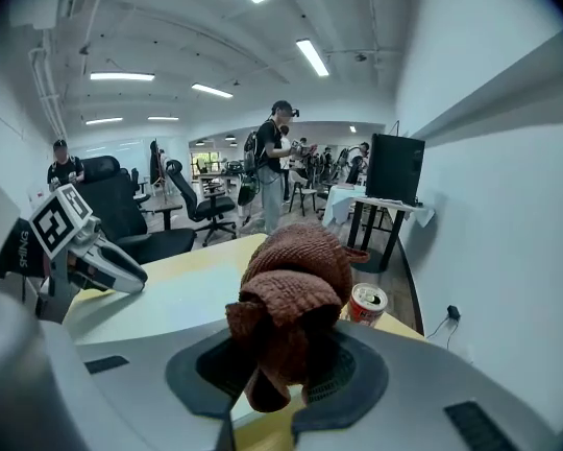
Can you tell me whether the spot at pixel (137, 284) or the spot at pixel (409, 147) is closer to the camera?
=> the spot at pixel (137, 284)
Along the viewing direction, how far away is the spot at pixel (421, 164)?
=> about 88 cm
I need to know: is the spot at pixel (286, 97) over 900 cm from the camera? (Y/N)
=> N
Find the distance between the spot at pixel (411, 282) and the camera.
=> about 121 cm
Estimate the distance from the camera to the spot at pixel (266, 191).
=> about 169 cm
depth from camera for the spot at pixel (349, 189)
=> about 148 cm
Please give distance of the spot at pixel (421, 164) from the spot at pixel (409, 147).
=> about 15 cm
